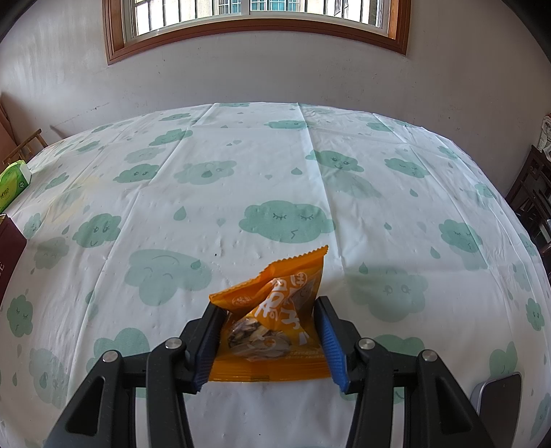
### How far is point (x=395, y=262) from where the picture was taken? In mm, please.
147

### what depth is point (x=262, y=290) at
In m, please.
0.098

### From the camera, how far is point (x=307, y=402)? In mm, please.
84

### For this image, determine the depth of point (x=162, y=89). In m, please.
0.899

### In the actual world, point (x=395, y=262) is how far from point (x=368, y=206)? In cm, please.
6.1

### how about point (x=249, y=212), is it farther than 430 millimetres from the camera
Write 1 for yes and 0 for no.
0

